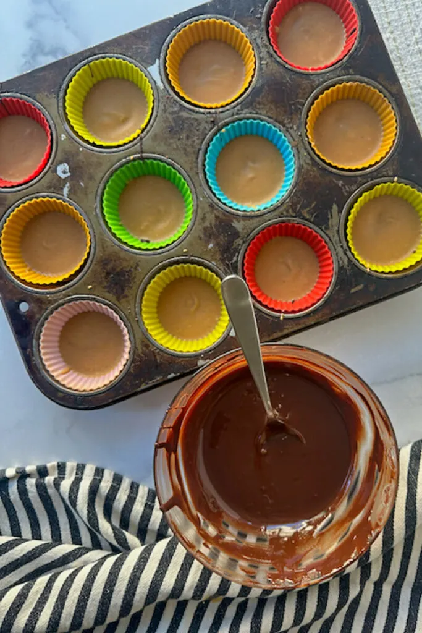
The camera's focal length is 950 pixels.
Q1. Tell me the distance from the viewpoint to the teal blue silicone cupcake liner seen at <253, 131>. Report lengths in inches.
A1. Roughly 30.1 in.

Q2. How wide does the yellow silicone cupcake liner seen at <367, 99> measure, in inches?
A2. Something like 2.8 in.

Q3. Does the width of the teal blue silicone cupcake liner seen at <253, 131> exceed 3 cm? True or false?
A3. true

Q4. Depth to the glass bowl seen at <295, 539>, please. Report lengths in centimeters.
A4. Approximately 67.5 cm.

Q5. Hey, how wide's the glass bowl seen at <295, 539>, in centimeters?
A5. About 17.2 cm across.

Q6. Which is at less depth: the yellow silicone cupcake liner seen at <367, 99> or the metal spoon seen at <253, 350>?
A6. That would be the metal spoon.

